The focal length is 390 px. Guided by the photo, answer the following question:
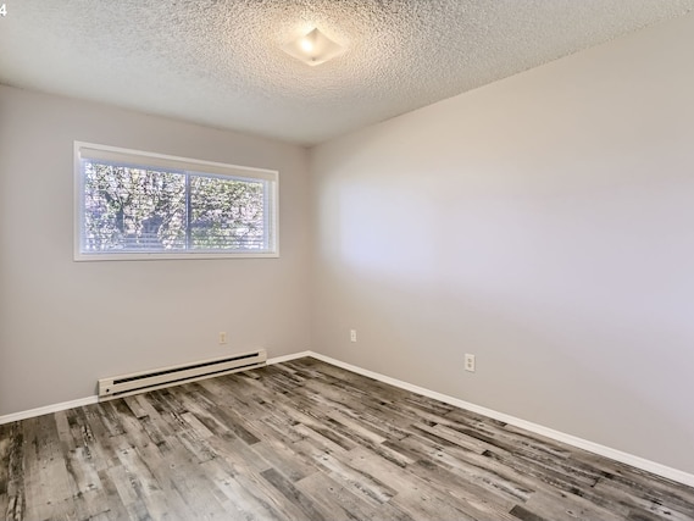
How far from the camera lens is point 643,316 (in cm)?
215

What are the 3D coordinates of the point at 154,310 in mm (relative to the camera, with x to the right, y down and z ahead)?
(-1686, 437, 3377)

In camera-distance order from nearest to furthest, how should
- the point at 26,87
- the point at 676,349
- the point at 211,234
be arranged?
the point at 676,349, the point at 26,87, the point at 211,234

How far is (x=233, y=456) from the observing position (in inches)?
89.1

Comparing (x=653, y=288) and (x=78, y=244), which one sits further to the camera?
(x=78, y=244)

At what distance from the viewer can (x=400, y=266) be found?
3.43 meters

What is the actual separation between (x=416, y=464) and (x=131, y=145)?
10.5 ft

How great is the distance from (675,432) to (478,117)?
88.0 inches

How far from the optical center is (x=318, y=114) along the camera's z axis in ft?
10.9

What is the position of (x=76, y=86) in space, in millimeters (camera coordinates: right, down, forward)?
(-1909, -1229, 2713)

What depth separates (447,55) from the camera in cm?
237

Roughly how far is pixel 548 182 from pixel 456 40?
3.42ft

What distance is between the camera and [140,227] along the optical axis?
3325 mm

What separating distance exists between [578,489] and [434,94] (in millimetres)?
2648

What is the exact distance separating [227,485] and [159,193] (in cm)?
250

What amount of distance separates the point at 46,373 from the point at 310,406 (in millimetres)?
1977

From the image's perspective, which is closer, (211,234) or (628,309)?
(628,309)

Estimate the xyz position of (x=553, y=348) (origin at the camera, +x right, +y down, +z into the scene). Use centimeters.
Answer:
(131, 56, 249)

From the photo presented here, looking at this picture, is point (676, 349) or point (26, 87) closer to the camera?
point (676, 349)

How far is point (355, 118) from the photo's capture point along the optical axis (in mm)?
3482

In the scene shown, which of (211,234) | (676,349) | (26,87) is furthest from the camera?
(211,234)

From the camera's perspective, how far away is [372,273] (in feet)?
12.2

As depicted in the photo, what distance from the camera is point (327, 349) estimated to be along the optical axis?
4.26 m
